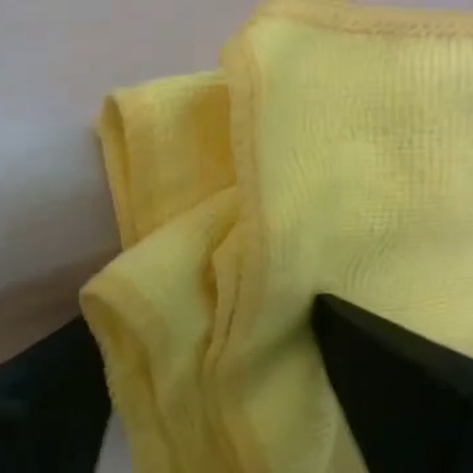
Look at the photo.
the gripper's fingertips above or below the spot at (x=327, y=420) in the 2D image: above
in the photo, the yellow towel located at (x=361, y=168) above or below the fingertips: above
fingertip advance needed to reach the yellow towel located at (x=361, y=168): 18 mm
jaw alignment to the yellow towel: 40 mm right, 35 mm up
